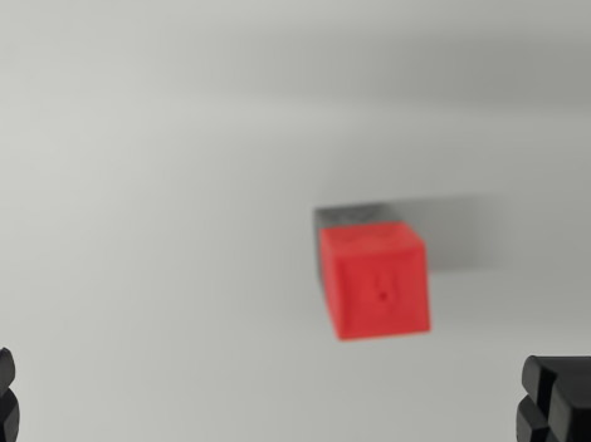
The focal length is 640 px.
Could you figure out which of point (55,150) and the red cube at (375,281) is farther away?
point (55,150)

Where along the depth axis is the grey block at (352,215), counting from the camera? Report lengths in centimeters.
45.8

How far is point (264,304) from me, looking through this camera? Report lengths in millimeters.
471

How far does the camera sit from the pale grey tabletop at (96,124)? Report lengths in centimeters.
43.6

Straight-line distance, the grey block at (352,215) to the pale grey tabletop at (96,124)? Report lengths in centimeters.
19.0

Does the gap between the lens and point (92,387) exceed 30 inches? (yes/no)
no

